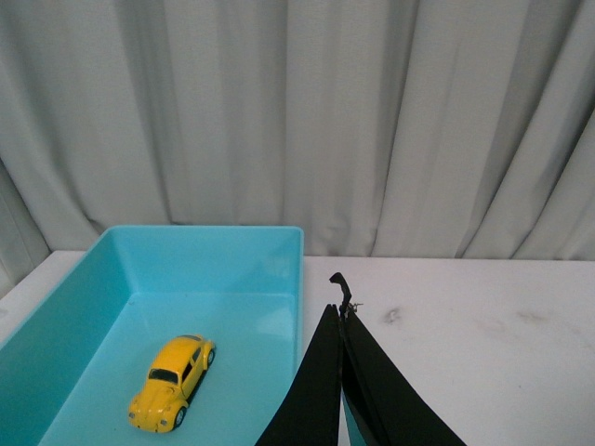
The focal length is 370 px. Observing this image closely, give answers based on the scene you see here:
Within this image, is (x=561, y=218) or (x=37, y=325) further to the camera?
(x=561, y=218)

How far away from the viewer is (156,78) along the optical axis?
426 mm

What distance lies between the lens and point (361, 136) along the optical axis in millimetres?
459

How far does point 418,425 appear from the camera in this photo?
0.061 metres

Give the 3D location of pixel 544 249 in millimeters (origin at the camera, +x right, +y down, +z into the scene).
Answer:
(383, 33, 571)

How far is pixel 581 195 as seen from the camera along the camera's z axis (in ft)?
1.629

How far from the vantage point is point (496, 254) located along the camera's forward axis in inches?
22.90

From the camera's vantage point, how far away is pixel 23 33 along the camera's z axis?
1.340 ft

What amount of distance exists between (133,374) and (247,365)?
0.121 metres

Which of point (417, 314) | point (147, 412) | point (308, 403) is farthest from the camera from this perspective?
point (417, 314)

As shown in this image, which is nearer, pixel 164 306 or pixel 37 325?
pixel 37 325

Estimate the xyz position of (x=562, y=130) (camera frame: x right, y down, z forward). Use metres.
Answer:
(0.325, -0.120, 0.449)

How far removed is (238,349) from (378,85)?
345 mm

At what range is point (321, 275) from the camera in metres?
0.549

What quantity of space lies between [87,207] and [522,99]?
0.600 meters

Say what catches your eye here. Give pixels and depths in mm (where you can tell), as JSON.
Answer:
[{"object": "yellow beetle toy", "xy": [174, 381], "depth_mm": 343}, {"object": "turquoise bin", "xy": [233, 269]}]

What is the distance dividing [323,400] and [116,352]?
42.4 cm

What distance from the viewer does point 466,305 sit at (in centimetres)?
49.6
